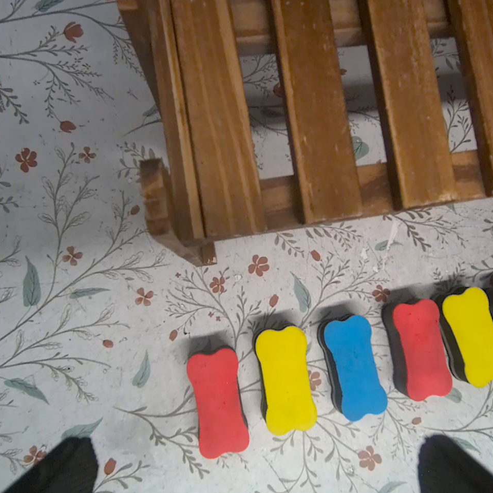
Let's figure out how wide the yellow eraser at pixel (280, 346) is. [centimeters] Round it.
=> 3 cm
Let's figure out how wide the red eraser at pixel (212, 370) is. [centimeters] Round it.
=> 3 cm
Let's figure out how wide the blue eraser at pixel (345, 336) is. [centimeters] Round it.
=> 3 cm
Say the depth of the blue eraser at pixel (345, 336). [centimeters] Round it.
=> 26 cm
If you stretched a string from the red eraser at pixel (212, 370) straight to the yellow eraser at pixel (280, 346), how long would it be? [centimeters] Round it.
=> 5 cm
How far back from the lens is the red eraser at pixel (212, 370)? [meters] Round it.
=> 0.25 m
